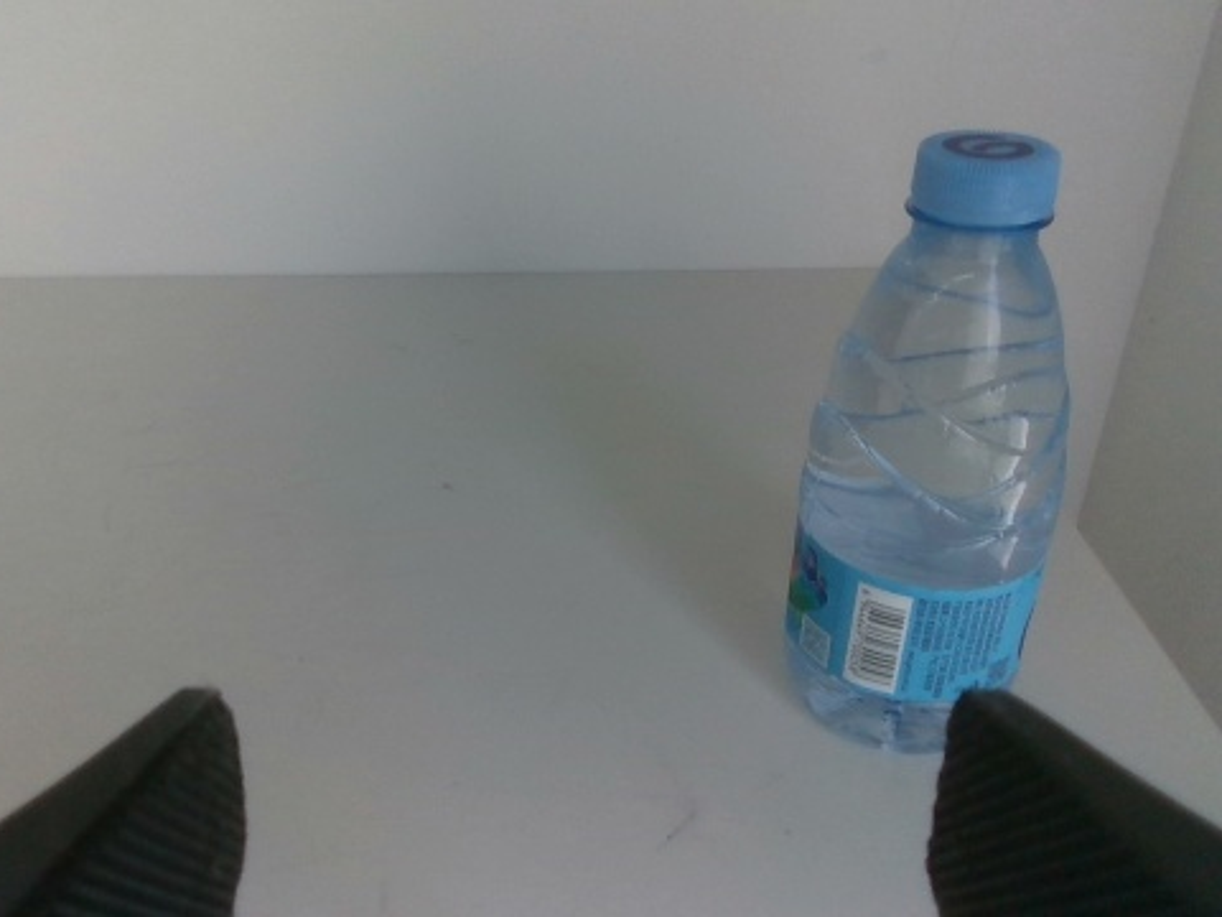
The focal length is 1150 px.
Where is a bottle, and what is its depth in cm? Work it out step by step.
Pixel: (933, 475)
Opposite edges: (885, 748), (994, 133)
Size in pixels = √((994 - 885)² + (748 - 133)²) = 625 px
True size ≈ 16.3 cm
Depth = focal length × true size / size in pixels = 1150 × 16.3 / 625 = 30.0 cm
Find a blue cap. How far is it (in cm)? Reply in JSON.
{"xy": [983, 169], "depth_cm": 24.5}
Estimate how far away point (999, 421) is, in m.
0.265
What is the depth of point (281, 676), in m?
0.356
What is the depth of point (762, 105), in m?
0.582
